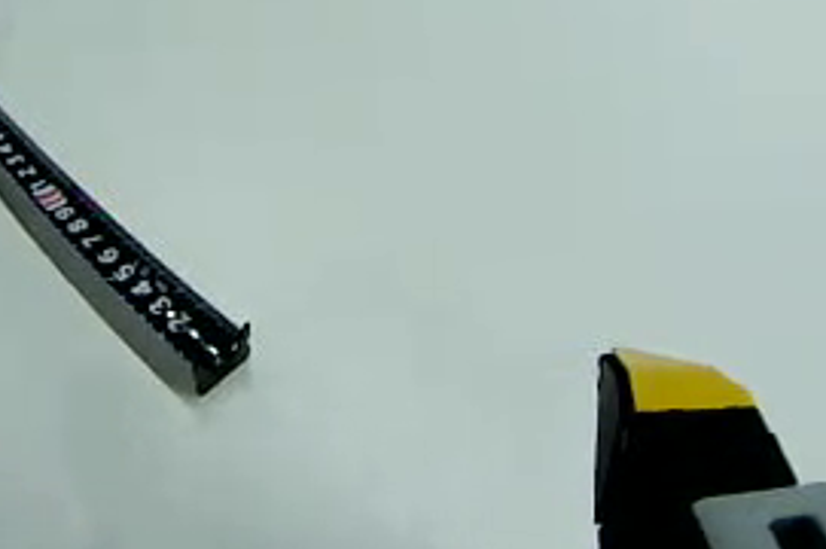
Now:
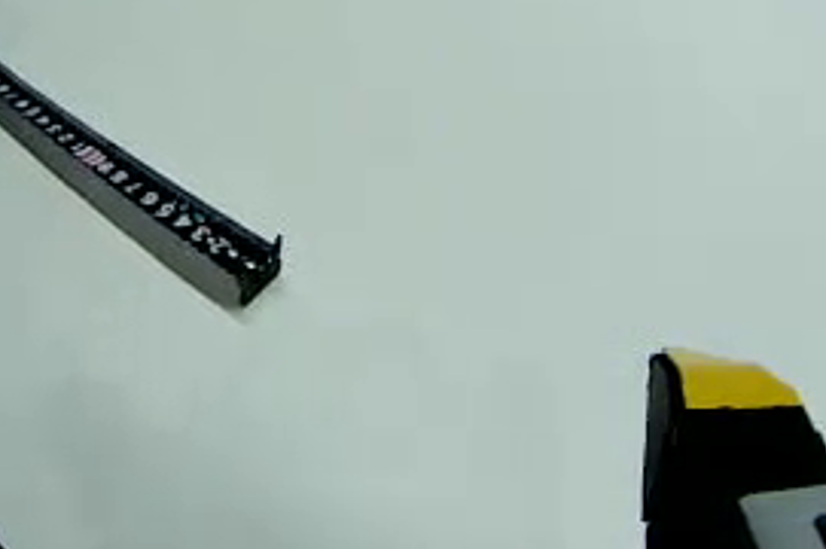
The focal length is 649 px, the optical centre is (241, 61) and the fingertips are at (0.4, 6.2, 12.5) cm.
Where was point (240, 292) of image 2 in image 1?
[197, 382]
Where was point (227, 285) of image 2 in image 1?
[182, 371]
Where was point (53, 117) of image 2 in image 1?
[16, 146]
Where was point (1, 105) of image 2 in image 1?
out of view
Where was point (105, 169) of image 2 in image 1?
[63, 215]
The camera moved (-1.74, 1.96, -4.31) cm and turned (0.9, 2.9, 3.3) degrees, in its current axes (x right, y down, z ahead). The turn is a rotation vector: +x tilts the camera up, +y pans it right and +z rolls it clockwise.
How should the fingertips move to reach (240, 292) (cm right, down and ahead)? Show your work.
Same point in image 1: (197, 382)
Lens distortion: too large to triangulate
Depth by eye ≈ 23.7 cm
Right of the camera ≈ 0.0 cm
Down from the camera ≈ 8.8 cm
Offset = (right, down, depth) - fingertips = (0.0, 8.8, 23.7) - (0.4, 6.2, 12.5) = (-0.4, 2.6, 11.2) cm
Between the fingers? no
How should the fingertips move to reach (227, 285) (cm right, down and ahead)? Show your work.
Same point in image 1: (182, 371)
Lens distortion: too large to triangulate
Depth by eye ≈ 24.0 cm
Right of the camera ≈ -0.6 cm
Down from the camera ≈ 8.6 cm
Offset = (right, down, depth) - fingertips = (-0.6, 8.6, 24.0) - (0.4, 6.2, 12.5) = (-1.0, 2.4, 11.5) cm
Between the fingers? no
